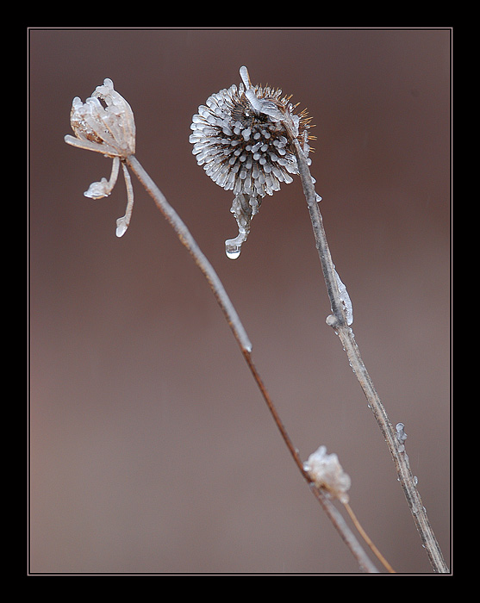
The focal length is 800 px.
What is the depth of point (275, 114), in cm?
16.3
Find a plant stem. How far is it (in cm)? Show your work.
Location: (361, 369)
Edge pixels: (285, 124), (440, 572)
Span in the image = sqrt((440 - 285)**2 + (572 - 124)**2) = 474 px
Actual span ~ 9.4 cm
Distance from the camera = focal length * actual span / span in the image = 800 * 9.4 / 474 = 15.9 cm
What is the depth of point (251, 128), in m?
0.169
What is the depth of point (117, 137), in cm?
15.0
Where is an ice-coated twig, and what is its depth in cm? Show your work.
Location: (202, 265)
Edge pixels: (78, 100), (375, 572)
Span in the image = sqrt((375 - 78)**2 + (572 - 100)**2) = 558 px
Actual span ~ 10.0 cm
Distance from the camera = focal length * actual span / span in the image = 800 * 10.0 / 558 = 14.3 cm
